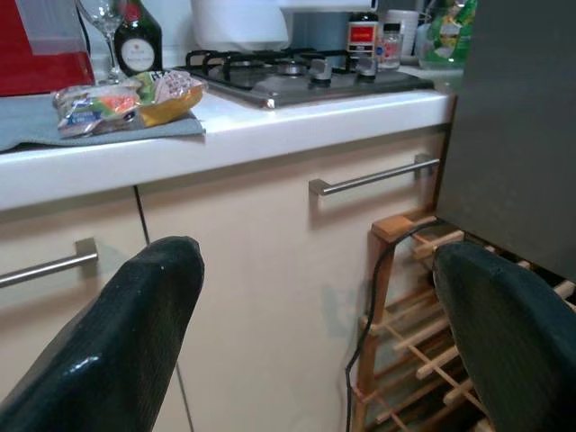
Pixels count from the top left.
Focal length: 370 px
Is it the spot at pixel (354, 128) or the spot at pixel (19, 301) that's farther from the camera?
The spot at pixel (354, 128)
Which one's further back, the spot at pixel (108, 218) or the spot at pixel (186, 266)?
The spot at pixel (108, 218)
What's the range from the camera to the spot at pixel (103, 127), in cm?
31 centimetres
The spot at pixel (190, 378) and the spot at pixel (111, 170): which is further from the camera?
The spot at pixel (190, 378)
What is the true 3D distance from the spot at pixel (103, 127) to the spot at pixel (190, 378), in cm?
32 centimetres
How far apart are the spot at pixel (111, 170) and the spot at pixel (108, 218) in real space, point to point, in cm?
5 centimetres
